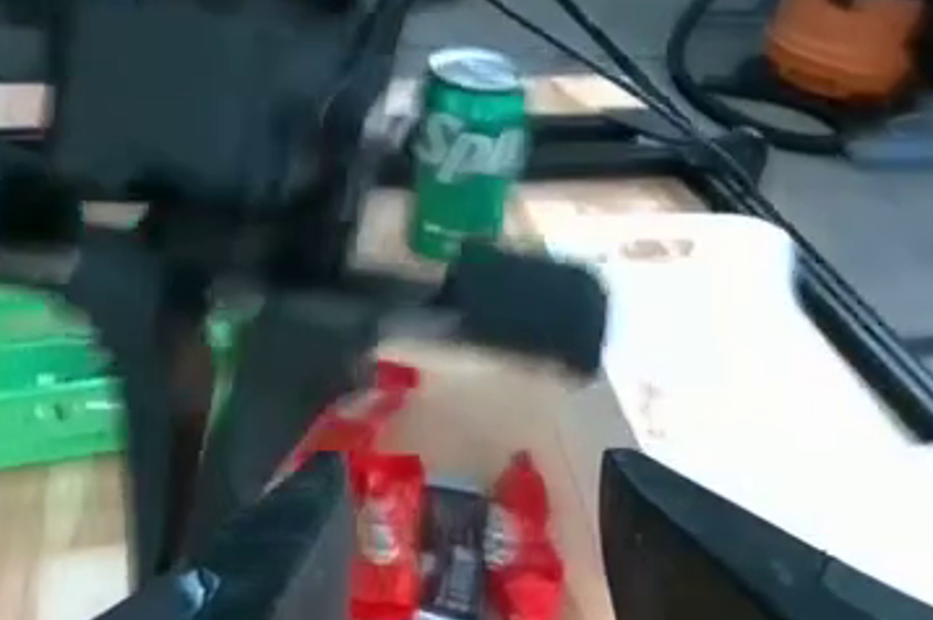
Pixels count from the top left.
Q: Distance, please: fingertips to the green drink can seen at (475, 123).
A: 38.8cm
